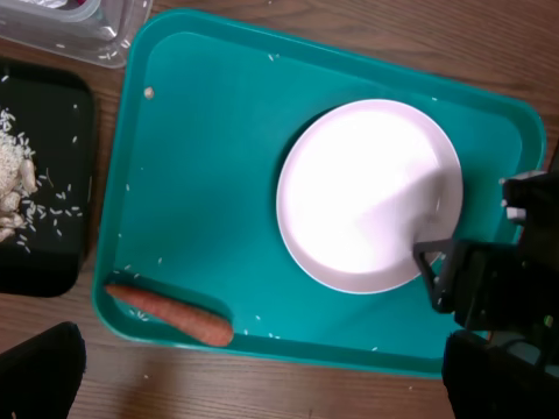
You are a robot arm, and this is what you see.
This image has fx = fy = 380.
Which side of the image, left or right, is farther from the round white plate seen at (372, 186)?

left

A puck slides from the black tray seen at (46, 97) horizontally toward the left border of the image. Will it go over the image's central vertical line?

no

